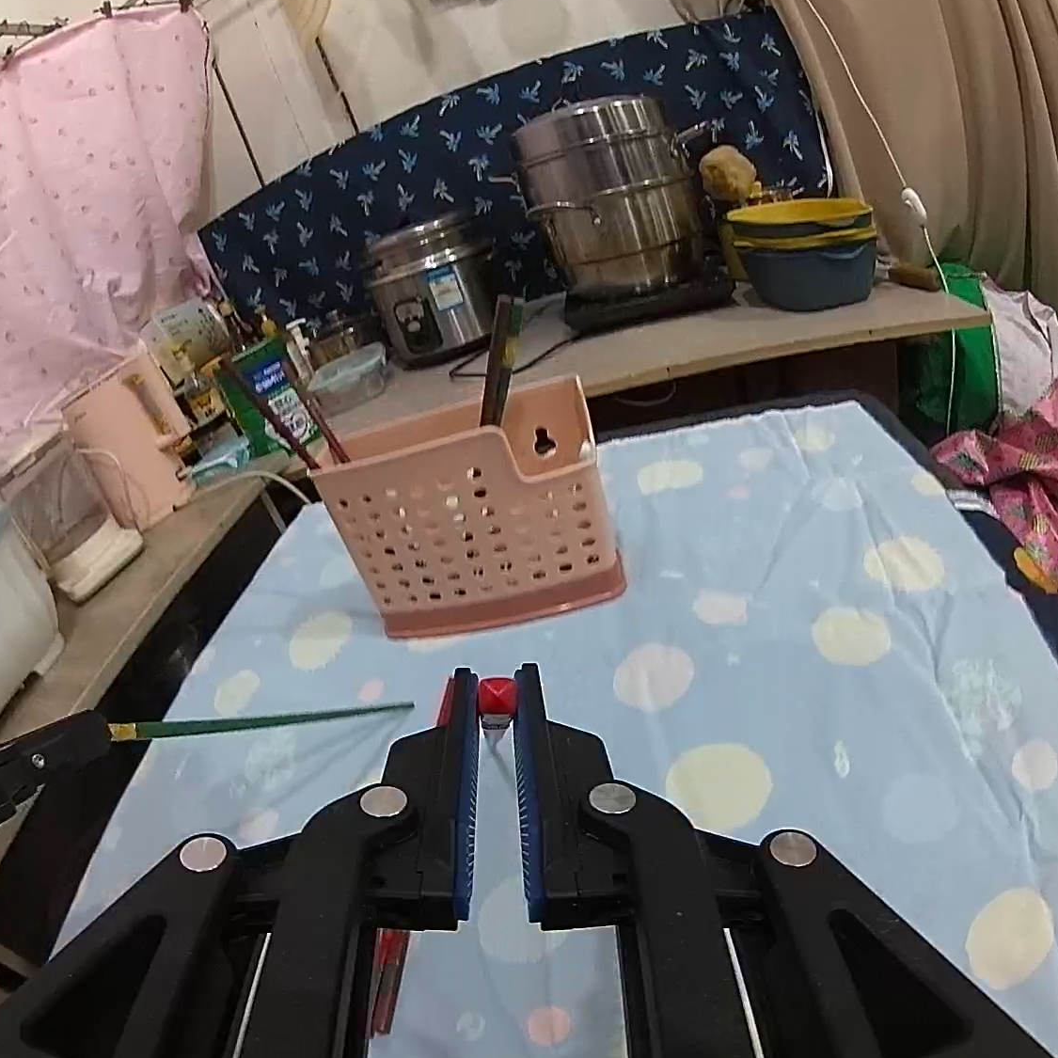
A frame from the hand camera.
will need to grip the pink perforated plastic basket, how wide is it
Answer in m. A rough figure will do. 0.18 metres
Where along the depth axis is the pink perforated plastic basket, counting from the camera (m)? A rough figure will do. 0.38 metres
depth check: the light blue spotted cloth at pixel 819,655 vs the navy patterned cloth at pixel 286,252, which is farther The navy patterned cloth
